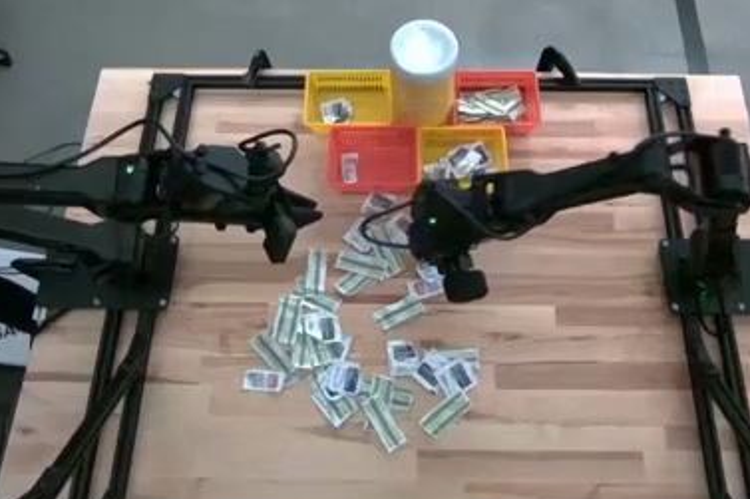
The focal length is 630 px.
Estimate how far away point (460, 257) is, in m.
0.957
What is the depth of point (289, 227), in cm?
77.3
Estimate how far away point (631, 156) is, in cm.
72.0
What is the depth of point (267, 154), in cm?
78.9
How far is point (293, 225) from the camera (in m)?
0.780
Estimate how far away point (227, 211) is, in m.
0.792
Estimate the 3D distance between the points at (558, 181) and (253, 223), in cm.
39.2
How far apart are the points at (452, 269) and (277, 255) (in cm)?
29.1
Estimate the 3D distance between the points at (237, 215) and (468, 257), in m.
0.359
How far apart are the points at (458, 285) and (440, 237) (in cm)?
7.7
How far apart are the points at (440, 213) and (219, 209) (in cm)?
28.2
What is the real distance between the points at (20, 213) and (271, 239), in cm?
33.5
